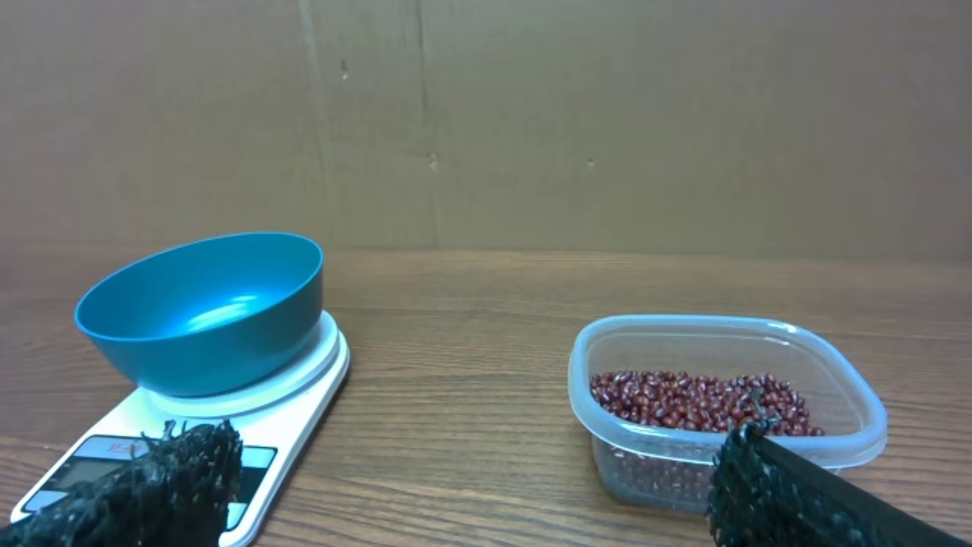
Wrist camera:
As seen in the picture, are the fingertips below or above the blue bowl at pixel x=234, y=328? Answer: below
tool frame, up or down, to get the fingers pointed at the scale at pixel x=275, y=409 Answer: down
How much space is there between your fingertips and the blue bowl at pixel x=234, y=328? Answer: roughly 10.4 in
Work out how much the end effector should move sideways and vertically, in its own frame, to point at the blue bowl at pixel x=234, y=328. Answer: left: 6.2 in, then down: 3.5 in
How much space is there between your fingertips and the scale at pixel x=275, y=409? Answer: roughly 11.7 in
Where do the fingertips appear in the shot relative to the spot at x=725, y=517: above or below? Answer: above
